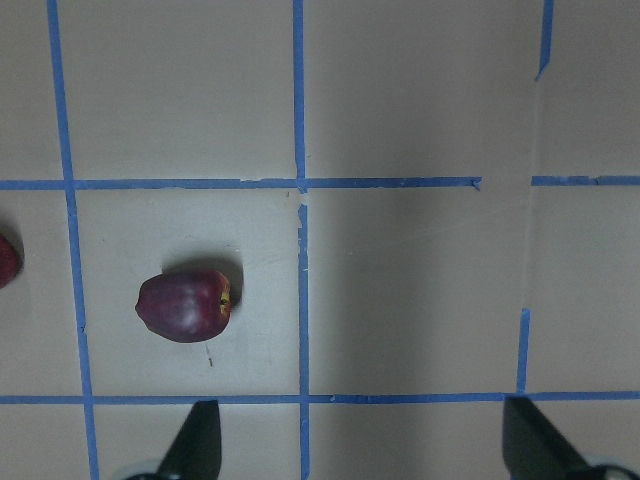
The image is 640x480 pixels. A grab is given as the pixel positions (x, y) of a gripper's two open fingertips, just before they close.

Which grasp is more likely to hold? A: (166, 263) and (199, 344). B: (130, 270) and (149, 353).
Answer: A

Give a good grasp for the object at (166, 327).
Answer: [[181, 259], [189, 346]]

